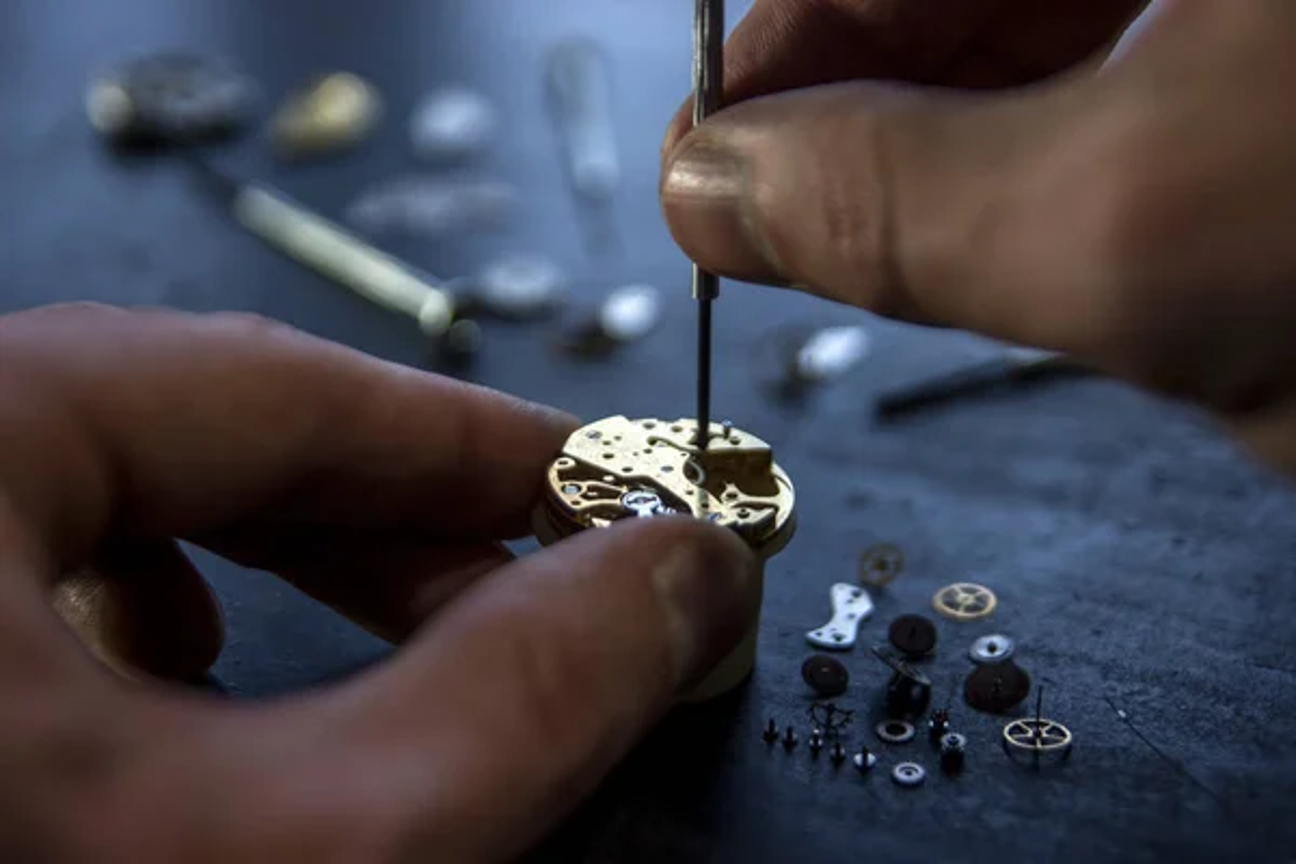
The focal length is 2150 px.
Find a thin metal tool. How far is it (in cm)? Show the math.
Location: (977, 381)
Edge pixels: (875, 405), (1072, 359)
Size in pixels = √((1072 − 875)² + (405 − 359)²) = 202 px
Physical size ≈ 2.9 cm
Distance = focal length × physical size ÷ size in pixels = 2150 × 2.9 ÷ 202 = 30.9 cm
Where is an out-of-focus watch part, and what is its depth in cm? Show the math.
Location: (169, 100)
Edge pixels: (87, 102), (255, 96)
Size in pixels = √((255 − 87)² + (102 − 96)²) = 168 px
Physical size ≈ 3.1 cm
Distance = focal length × physical size ÷ size in pixels = 2150 × 3.1 ÷ 168 = 39.7 cm
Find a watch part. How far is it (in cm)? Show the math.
Location: (672, 487)
Edge pixels: (567, 441), (778, 551)
Size in pixels = √((778 − 567)² + (551 − 441)²) = 238 px
Physical size ≈ 2.7 cm
Distance = focal length × physical size ÷ size in pixels = 2150 × 2.7 ÷ 238 = 24.4 cm
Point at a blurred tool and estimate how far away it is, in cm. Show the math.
Location: (335, 251)
Edge pixels: (193, 160), (452, 320)
Size in pixels = √((452 − 193)² + (320 − 160)²) = 304 px
Physical size ≈ 4.8 cm
Distance = focal length × physical size ÷ size in pixels = 2150 × 4.8 ÷ 304 = 33.9 cm
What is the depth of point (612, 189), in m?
0.373
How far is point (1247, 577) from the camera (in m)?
0.265
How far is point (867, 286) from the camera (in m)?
0.215
